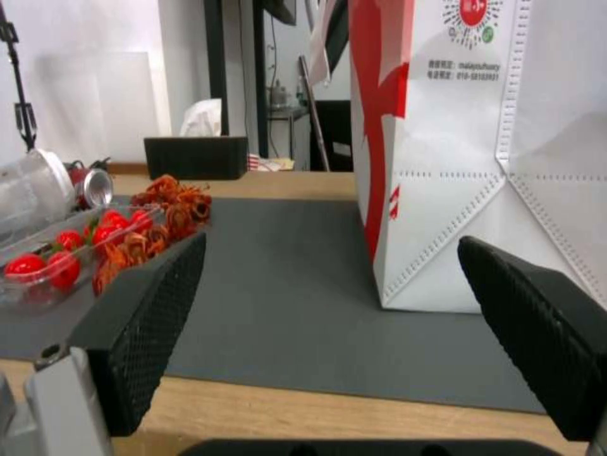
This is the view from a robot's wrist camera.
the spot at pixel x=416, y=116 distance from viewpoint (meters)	0.234
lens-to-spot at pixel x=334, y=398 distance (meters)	0.195
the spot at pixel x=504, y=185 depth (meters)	0.241
